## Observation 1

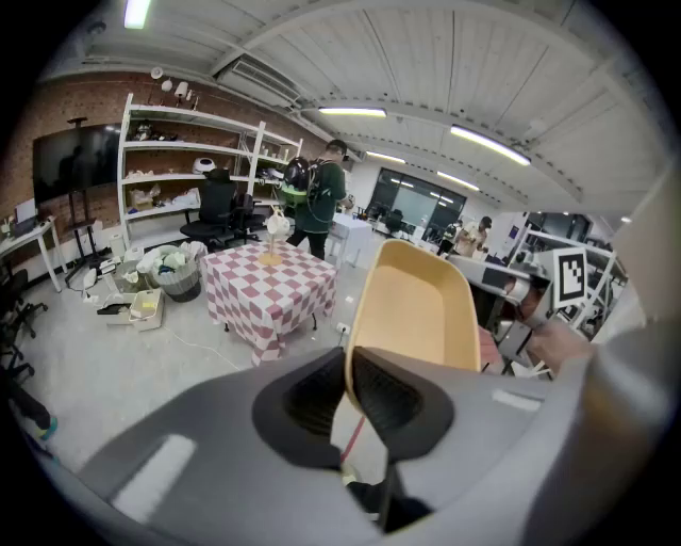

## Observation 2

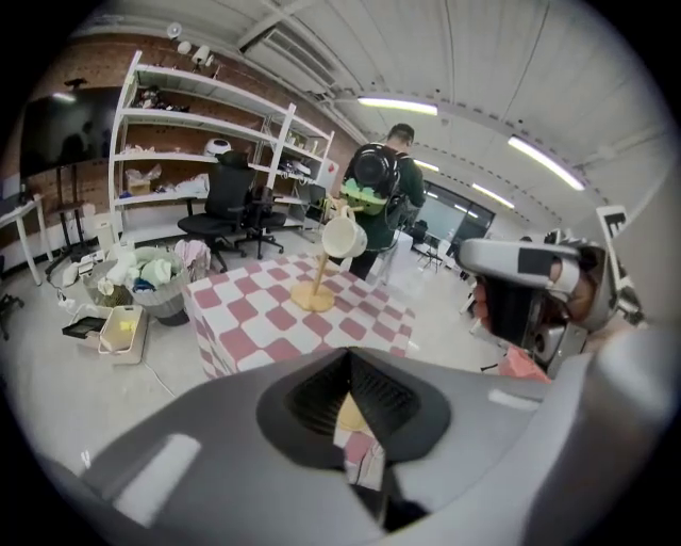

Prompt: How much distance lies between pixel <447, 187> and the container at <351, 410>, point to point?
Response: about 641 cm

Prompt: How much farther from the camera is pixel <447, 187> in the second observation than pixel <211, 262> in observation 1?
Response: 380 cm

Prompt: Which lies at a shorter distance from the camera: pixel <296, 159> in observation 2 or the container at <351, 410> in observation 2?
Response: the container at <351, 410> in observation 2

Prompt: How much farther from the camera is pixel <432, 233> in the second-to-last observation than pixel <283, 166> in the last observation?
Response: 338 cm

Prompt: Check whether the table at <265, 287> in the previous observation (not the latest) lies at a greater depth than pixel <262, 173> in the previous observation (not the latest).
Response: no

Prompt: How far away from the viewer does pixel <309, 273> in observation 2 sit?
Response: about 68 cm

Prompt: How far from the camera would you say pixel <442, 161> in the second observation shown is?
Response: about 310 cm

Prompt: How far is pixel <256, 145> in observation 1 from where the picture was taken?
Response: about 199 cm

